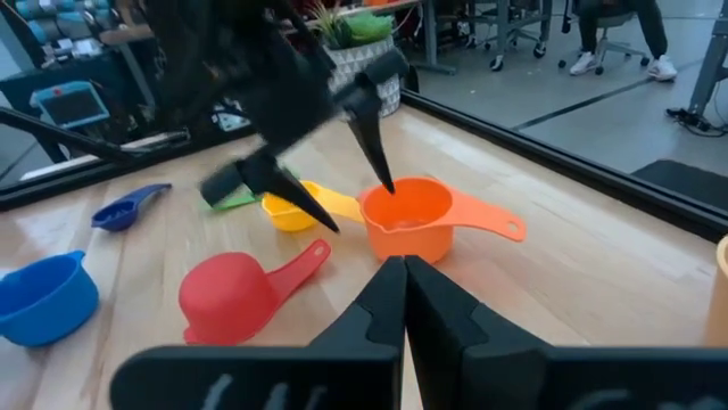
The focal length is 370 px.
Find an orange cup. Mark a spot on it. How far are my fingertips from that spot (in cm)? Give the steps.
Where the fingertips would meet: pixel (401, 270), depth ≈ 10.9 cm
Orange cup: pixel (413, 216), depth ≈ 36.6 cm
Ahead = object depth − fingertip depth = 36.6 − 10.9 = 25.7 cm
Right of the fingertips ≈ 3.6 cm
Down from the fingertips ≈ -0.9 cm
Straight-line distance = √(ahead² + right² + down²) = √(25.7² + 3.6² + (-0.9)²) = 26.0 cm
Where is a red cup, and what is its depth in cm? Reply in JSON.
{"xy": [233, 295], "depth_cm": 28.6}
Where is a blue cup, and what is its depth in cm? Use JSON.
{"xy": [31, 309], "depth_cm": 30.0}
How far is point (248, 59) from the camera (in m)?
0.243
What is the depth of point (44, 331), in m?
0.316
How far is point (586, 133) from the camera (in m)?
2.191
